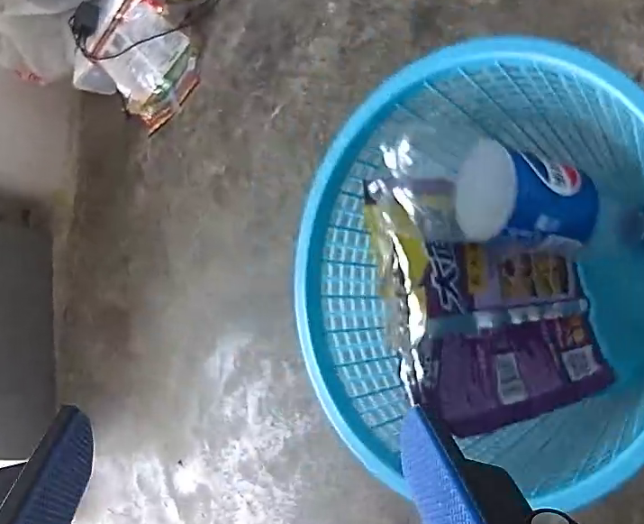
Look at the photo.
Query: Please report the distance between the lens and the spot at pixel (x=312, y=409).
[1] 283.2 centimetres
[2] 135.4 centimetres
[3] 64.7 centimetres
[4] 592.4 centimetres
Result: 3
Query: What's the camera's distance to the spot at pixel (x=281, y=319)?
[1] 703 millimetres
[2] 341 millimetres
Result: 1
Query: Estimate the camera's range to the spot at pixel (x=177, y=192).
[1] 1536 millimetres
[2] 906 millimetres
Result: 2
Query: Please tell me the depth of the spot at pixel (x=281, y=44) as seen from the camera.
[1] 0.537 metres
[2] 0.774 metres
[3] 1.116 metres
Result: 2
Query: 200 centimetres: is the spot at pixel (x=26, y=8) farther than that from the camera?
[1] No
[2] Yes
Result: 1
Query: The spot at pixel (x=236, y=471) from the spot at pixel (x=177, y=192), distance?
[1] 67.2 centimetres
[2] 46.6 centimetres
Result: 2
